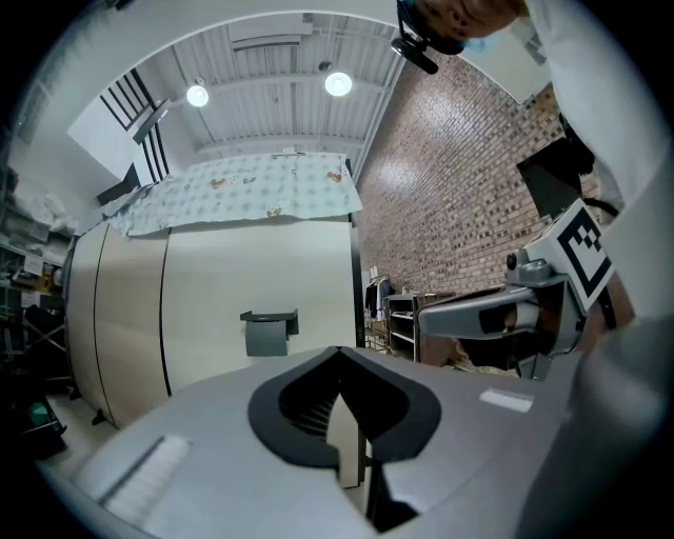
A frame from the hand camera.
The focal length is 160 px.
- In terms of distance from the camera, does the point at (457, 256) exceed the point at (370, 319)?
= No.
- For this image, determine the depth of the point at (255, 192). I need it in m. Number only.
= 0.62
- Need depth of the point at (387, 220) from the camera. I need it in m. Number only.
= 3.48
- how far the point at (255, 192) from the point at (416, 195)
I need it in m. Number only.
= 2.64
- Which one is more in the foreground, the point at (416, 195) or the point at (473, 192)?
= point at (473, 192)
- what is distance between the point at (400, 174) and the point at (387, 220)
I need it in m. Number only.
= 1.06
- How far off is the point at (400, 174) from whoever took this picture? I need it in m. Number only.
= 2.81
